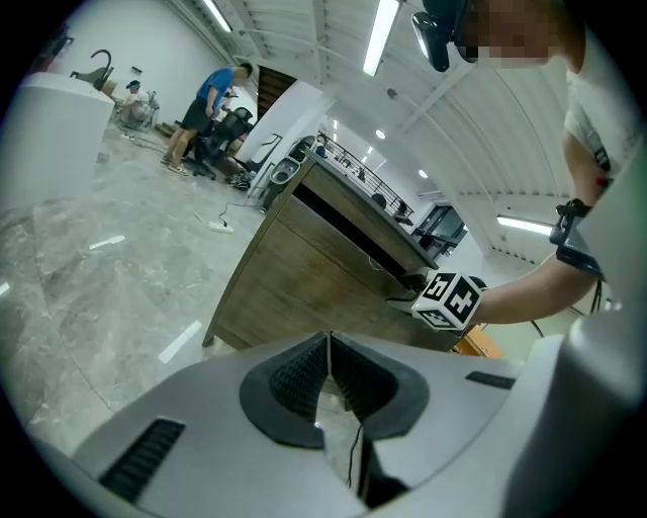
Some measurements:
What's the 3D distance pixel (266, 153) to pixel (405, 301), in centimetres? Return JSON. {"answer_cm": 389.0}
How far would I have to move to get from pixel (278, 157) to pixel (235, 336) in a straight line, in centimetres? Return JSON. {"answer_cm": 311.8}
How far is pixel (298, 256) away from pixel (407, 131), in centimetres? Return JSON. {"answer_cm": 346.5}
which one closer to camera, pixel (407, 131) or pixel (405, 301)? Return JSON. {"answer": "pixel (405, 301)"}
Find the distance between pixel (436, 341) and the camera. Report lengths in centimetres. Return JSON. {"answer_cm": 42.9}
